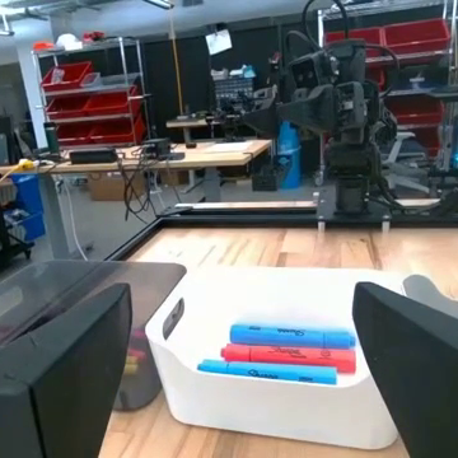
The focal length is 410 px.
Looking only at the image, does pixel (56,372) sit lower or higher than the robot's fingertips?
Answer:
Lower.
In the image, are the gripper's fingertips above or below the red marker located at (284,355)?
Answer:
Above.
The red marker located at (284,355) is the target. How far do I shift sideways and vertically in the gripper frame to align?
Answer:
Right: 2.2 inches, then down: 6.8 inches.
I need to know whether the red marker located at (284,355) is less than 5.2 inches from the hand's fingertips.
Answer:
Nope.
